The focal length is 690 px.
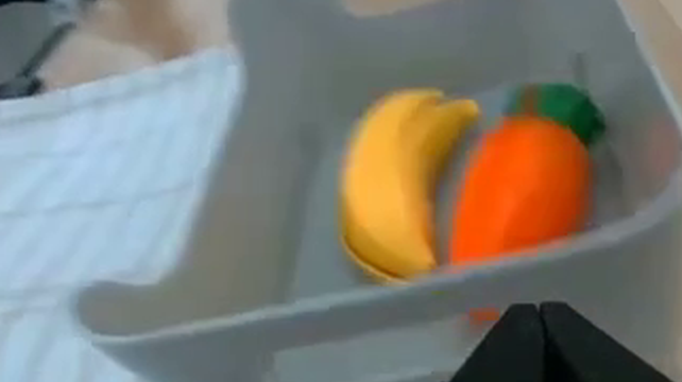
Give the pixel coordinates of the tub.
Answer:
[425, 327]

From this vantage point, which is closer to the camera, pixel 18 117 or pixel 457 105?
pixel 457 105

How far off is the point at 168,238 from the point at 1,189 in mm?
123

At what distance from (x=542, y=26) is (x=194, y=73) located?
0.688 feet

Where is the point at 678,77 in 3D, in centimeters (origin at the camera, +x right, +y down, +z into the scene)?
(13.9, -4.8, 26.8)

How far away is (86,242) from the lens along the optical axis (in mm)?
302

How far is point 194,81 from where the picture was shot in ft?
1.31

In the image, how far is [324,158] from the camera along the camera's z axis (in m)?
0.30

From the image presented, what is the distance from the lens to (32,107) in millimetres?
438

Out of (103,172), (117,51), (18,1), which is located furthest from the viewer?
(18,1)

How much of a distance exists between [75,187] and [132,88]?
0.298 feet

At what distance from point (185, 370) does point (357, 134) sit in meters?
0.13

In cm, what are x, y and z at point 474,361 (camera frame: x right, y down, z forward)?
(1.6, 2.0, 7.9)

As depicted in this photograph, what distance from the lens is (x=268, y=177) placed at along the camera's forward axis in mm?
269

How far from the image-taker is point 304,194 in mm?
289

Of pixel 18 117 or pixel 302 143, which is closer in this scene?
pixel 302 143

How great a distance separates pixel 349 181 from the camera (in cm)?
24.6

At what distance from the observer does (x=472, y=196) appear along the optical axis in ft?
0.69
